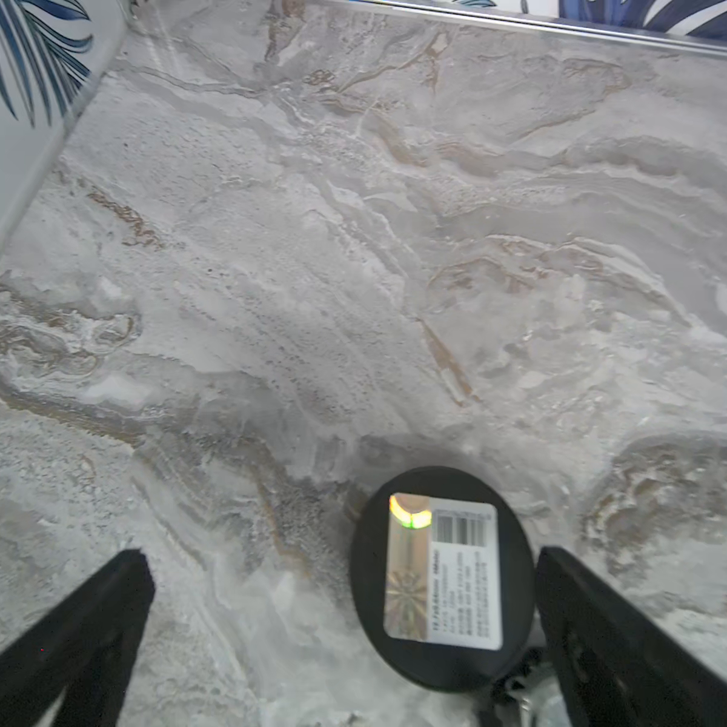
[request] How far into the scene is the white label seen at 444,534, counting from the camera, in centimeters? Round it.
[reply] Maybe 19cm.
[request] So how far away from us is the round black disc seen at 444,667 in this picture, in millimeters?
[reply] Roughly 167mm.
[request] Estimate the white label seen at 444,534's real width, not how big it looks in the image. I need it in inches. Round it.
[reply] About 2in, judging by the image.
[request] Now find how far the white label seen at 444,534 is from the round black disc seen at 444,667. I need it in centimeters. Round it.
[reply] About 5cm apart.
